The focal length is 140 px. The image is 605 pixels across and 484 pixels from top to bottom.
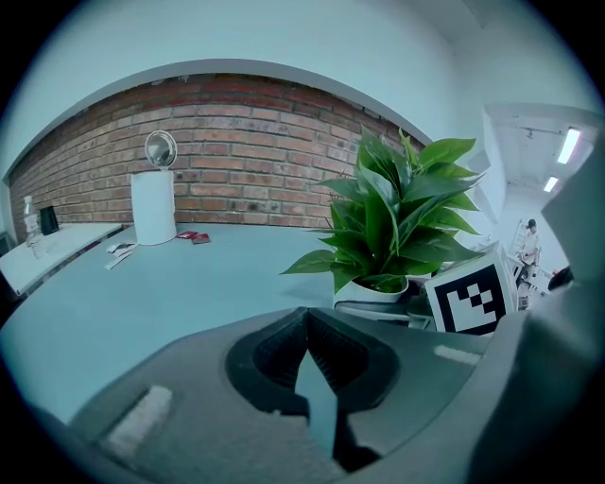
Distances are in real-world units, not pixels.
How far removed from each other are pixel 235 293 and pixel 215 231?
35.5cm

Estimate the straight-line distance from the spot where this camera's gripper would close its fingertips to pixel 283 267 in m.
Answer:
0.23

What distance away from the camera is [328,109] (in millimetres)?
520

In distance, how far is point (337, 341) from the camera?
0.228ft

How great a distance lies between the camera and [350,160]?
642 mm

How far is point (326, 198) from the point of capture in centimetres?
68.3

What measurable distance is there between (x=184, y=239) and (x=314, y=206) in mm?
552

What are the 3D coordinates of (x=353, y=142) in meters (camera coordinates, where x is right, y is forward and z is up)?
(0.247, 0.610, 0.487)

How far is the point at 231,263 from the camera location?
320 millimetres

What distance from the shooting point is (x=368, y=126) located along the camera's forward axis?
59.4 centimetres

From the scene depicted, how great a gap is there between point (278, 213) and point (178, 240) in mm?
413

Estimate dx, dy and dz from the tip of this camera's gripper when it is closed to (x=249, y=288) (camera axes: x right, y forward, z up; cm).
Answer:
(-11.1, 14.3, -4.0)

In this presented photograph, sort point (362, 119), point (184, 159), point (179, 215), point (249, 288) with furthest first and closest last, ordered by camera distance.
point (362, 119) → point (179, 215) → point (184, 159) → point (249, 288)

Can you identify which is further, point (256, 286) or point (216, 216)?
point (216, 216)

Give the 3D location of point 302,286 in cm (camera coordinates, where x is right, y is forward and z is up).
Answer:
(-0.1, 28.2, -9.6)

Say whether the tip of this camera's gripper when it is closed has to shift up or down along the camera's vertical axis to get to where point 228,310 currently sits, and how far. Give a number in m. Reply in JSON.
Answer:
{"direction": "down", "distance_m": 0.060}

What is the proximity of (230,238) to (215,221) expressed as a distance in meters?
0.21

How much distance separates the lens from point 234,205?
57.5 centimetres

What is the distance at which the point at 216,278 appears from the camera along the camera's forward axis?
0.855 ft

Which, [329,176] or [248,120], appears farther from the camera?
[329,176]

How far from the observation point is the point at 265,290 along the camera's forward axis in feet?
0.84

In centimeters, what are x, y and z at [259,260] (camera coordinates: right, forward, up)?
(-11.2, 35.3, -5.3)

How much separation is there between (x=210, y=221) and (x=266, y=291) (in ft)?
1.63

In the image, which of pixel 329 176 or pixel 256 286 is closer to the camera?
pixel 256 286

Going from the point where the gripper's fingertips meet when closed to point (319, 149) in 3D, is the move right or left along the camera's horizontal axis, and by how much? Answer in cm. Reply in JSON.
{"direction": "right", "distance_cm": 6.3}

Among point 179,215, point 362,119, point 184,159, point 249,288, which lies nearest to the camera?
point 249,288

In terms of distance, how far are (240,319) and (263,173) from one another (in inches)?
21.81
